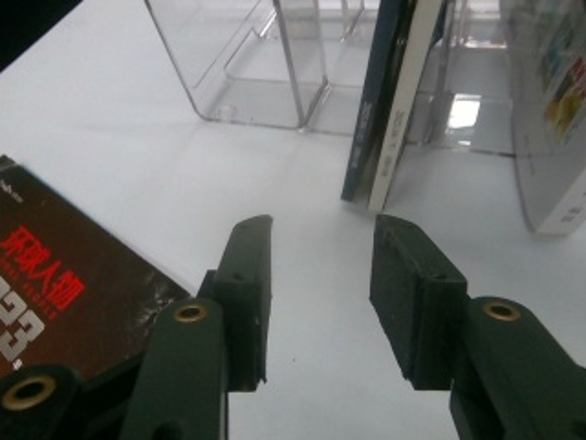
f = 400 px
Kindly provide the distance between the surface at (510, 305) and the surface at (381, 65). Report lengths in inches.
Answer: 3.9 inches
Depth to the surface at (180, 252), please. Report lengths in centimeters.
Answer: 21.8 centimeters
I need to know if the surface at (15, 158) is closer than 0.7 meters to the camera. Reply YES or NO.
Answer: YES
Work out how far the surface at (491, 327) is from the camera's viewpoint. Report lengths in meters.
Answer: 0.065 meters
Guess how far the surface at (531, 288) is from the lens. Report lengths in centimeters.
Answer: 17.4 centimeters
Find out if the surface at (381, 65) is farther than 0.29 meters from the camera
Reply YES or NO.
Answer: NO
